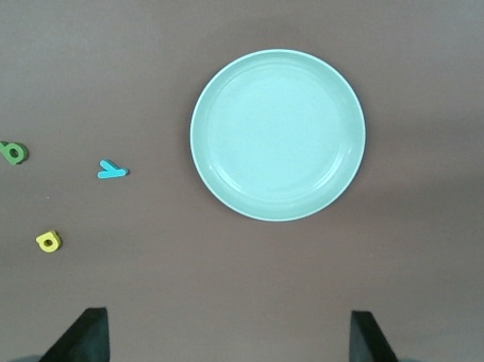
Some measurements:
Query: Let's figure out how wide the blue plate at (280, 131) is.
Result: Close to 197 millimetres.
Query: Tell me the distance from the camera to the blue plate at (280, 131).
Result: Roughly 486 millimetres from the viewpoint.
